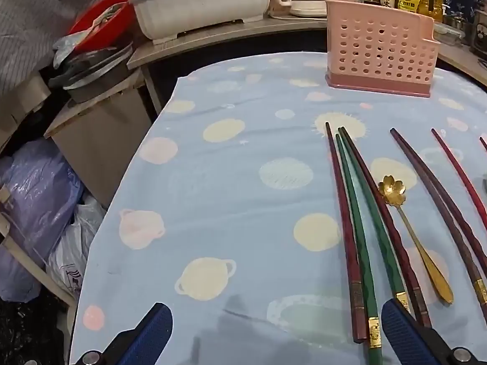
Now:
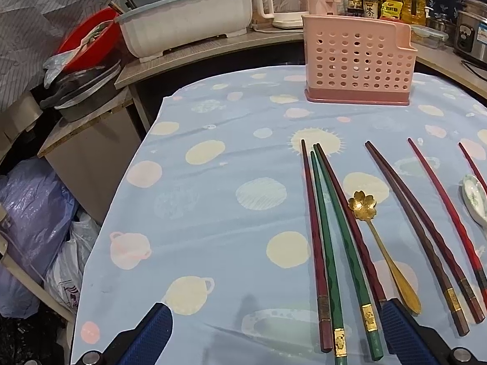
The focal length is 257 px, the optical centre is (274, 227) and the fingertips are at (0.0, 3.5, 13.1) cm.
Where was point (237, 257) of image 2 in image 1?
[261, 239]
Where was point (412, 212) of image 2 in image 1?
[440, 201]
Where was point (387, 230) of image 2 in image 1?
[417, 217]
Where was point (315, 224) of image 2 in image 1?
[345, 206]
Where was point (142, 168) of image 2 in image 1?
[156, 145]
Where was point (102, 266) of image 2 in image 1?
[109, 246]
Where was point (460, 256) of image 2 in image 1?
out of view
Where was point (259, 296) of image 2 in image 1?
[284, 281]
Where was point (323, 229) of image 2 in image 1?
[353, 213]
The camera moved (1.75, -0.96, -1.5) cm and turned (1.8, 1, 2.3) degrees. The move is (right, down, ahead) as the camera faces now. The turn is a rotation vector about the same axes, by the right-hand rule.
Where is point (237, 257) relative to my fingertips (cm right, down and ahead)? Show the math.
Match in image 1: (261, 239)
Lens distortion: small
With the camera's turn undone = (261, 239) rotated by (-1.8, -1, -2.3) degrees = (257, 248)
Disparity in x = 257 - 237 = 20 px
Pixels from centre = 257 - 274 = -17 px
Depth = (focal length · move right - pixels from centre · move ahead) / disparity = (257 · 1.75 - (-17) · (-1.5)) / 20 = (449.75 - 25.5) / 20 = 424.25 / 20 = 21.2 cm
Right of the camera = (x - centre x) · depth / focal length = (237 - 274) · 21.2 / 257 = -3.1 cm
Down from the camera = (y - centre y) · depth / focal length = (257 - 227) · 21.2 / 257 = 2.5 cm
From the fingertips = (right, down, depth) - fingertips = (-3.1, 2.5, 21.2) - (0.0, 3.5, 13.1) = (-3.1, -1.0, 8.1) cm
Between the fingers? no
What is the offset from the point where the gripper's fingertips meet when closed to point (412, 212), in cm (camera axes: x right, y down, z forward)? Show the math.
Match in image 1: (440, 201)
Lens distortion: too large to triangulate
Depth by eye ≈ 21.6 cm
Right of the camera ≈ 12.9 cm
Down from the camera ≈ -1.4 cm
From the fingertips = (right, down, depth) - fingertips = (12.9, -1.4, 21.6) - (0.0, 3.5, 13.1) = (12.9, -4.9, 8.5) cm
Between the fingers? no
